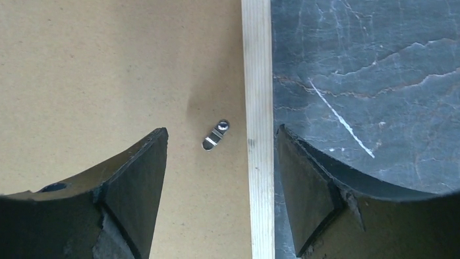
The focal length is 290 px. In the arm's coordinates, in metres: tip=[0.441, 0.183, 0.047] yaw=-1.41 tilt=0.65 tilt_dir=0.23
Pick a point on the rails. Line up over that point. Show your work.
Rails: pixel (215, 135)
Where the gripper would land: (224, 118)
Gap right in the picture ~ -0.005 m
Gap up in the picture ~ -0.011 m
Picture right, in the arm's axes = (cos(yaw), sin(yaw)) = (cos(-1.41), sin(-1.41)) = (0.160, -0.987)
Picture up, in the arm's axes = (-sin(yaw), cos(yaw)) = (0.987, 0.160)
Move = gap right * picture right + gap up * picture up = -0.005 * (0.160, -0.987) + (-0.011) * (0.987, 0.160) = (-0.012, 0.003) m
Goal = tip + move = (0.441, 0.183) + (-0.012, 0.003) = (0.429, 0.186) m
Length of the move = sqrt((-0.012)**2 + 0.003**2) = 0.012 m
Already lined up (within 0.02 m)? 0.012 < 0.02, so yes
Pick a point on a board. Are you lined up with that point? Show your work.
Board: pixel (78, 74)
Where the gripper would land: (224, 118)
Gap right in the picture ~ -0.089 m
Gap up in the picture ~ 0.027 m
Picture right, in the arm's axes = (cos(yaw), sin(yaw)) = (cos(-1.41), sin(-1.41)) = (0.160, -0.987)
Picture up, in the arm's axes = (-sin(yaw), cos(yaw)) = (0.987, 0.160)
Move = gap right * picture right + gap up * picture up = -0.089 * (0.160, -0.987) + 0.027 * (0.987, 0.160) = (0.012, 0.092) m
Goal = tip + move = (0.441, 0.183) + (0.012, 0.092) = (0.453, 0.275) m
Length of the move = sqrt(0.012**2 + 0.092**2) = 0.093 m
Lined up (within 0.02 m)? 0.093 >= 0.02, so no
